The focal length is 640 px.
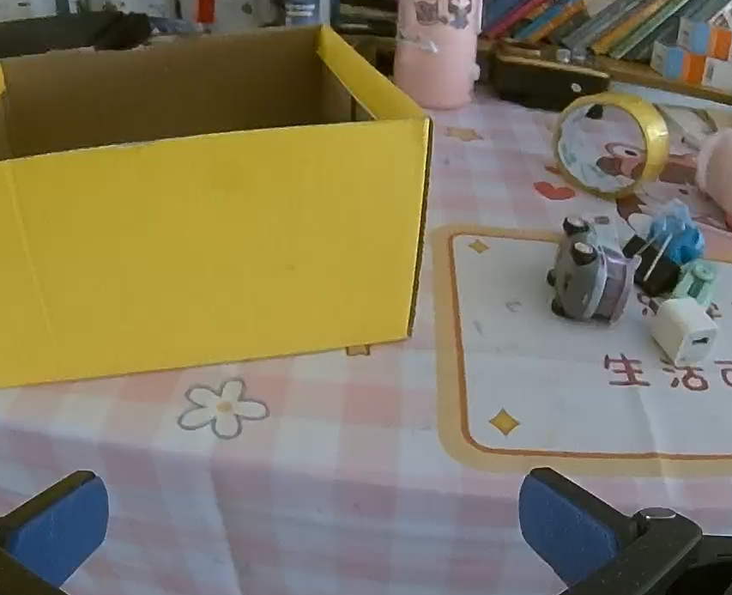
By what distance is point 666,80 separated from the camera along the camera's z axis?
2.319 ft

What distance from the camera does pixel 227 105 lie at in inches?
16.94

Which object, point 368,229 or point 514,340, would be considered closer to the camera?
point 368,229

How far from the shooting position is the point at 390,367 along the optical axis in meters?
0.308

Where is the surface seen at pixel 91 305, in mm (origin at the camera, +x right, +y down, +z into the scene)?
(-120, 3, 263)

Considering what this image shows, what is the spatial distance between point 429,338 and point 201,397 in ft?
0.391

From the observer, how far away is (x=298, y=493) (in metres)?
0.258

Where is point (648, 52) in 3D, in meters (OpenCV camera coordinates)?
(0.378, -0.324, 0.750)

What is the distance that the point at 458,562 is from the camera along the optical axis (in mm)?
268

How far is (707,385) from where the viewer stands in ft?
1.010

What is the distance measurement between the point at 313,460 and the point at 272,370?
0.059 metres

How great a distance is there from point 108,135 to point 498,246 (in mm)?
279

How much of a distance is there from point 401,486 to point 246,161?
14.3 cm

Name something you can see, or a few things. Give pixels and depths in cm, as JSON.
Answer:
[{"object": "yellow box", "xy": [160, 235], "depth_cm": 25.3}, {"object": "desk", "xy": [313, 502], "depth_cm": 25.9}]

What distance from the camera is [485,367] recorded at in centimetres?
31.0

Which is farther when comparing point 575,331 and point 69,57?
point 69,57

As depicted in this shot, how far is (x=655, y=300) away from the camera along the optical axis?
372mm

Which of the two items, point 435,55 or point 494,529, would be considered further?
point 435,55
